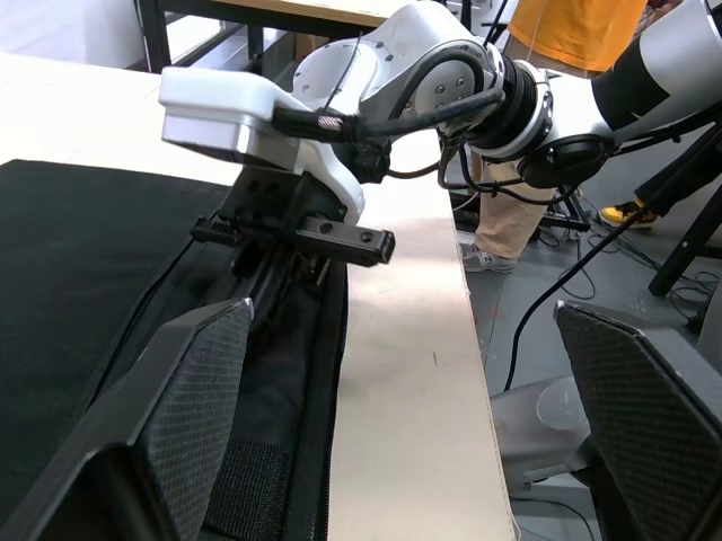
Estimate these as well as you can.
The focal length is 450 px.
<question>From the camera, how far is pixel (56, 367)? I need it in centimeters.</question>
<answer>21.8 centimeters</answer>
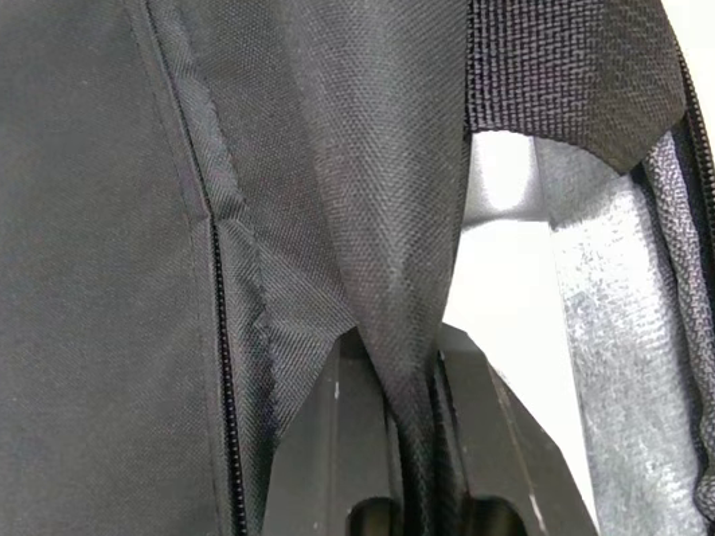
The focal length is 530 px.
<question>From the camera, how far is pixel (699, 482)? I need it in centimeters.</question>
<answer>9.0 centimeters</answer>
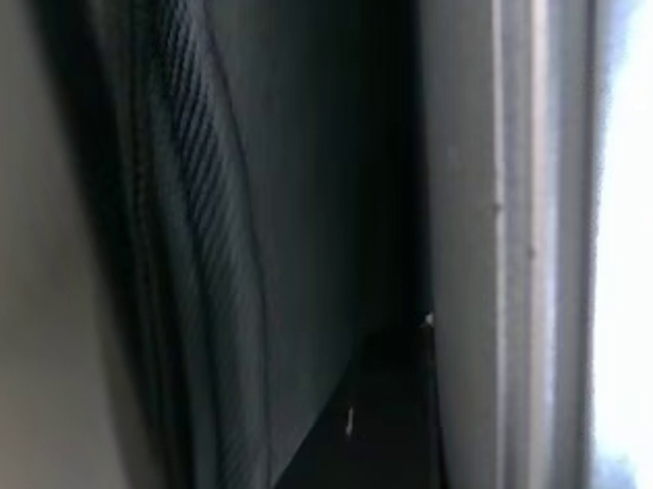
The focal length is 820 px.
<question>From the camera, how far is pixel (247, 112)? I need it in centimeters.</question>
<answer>7.8 centimeters</answer>
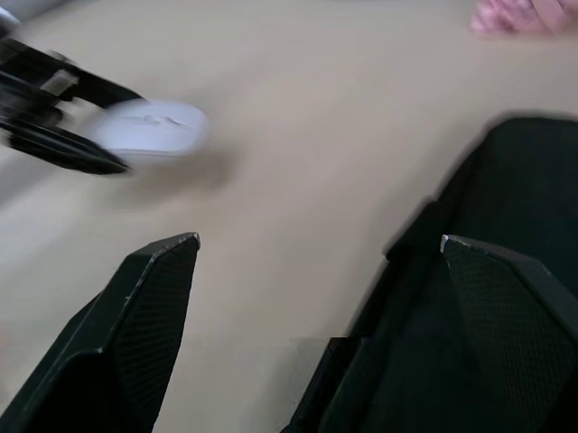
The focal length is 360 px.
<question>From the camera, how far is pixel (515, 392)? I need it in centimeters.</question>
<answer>7.0 centimeters</answer>
